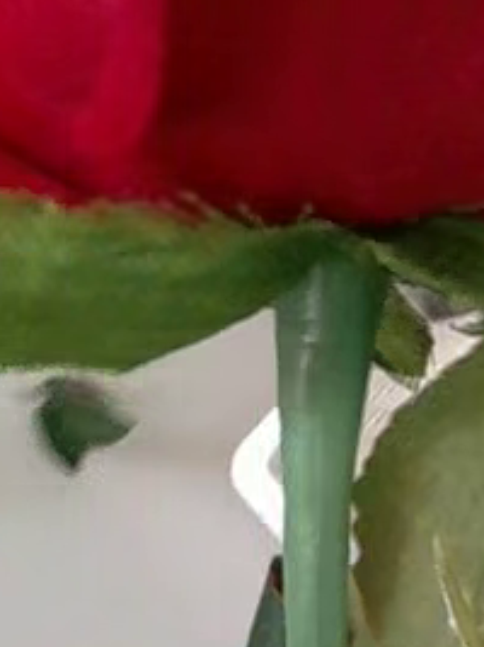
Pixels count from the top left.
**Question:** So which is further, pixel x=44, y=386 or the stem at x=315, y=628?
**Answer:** Pixel x=44, y=386.

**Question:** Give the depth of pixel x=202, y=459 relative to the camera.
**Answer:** 700 mm.

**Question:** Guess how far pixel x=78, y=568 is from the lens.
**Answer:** 563 mm.

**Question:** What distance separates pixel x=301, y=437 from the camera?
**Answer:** 80 mm.

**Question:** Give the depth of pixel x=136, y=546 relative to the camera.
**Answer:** 601 mm.

